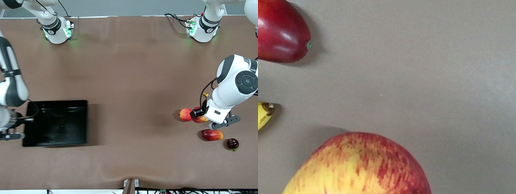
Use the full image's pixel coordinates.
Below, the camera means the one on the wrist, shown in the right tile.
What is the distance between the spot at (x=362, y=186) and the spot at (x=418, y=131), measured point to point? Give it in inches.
approx. 10.3 in
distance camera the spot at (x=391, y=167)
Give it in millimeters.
approx. 131 mm
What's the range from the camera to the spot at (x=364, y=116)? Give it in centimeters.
approx. 37.4 cm
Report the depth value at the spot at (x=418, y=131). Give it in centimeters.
approx. 38.0 cm
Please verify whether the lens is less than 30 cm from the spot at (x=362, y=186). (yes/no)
yes
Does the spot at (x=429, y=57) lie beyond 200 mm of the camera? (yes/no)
yes
